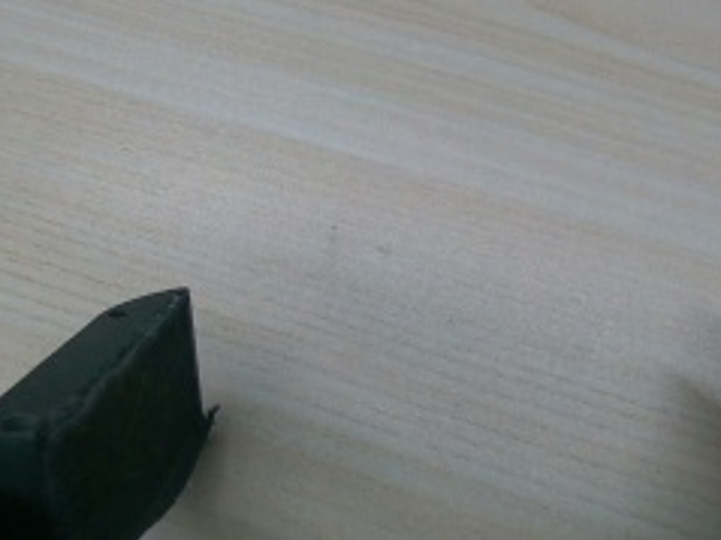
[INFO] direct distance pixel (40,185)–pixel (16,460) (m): 0.084
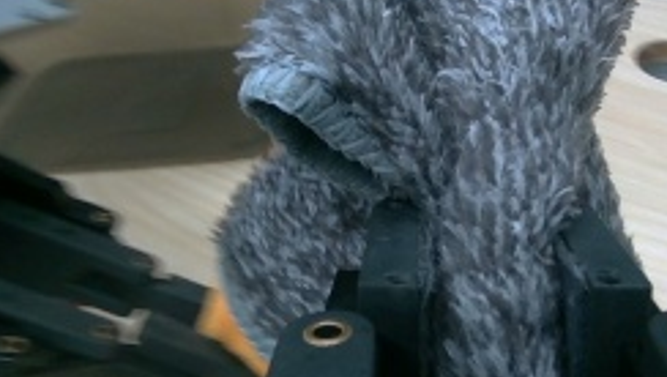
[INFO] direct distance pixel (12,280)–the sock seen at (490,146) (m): 0.157
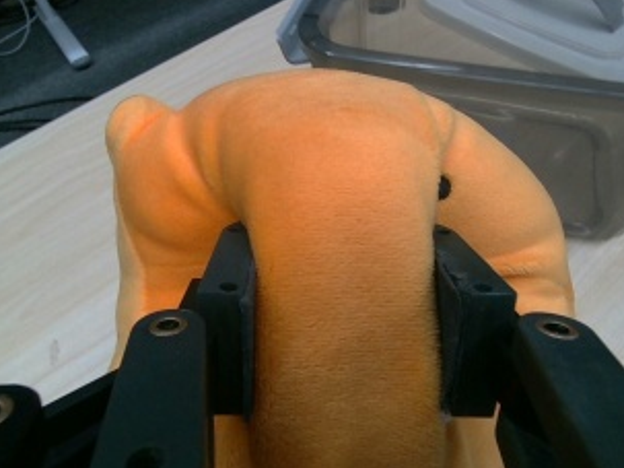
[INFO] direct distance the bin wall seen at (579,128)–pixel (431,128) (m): 0.172
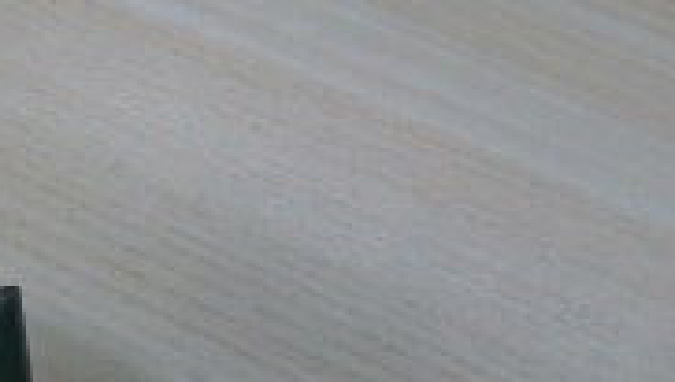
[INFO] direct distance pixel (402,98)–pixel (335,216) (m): 0.024
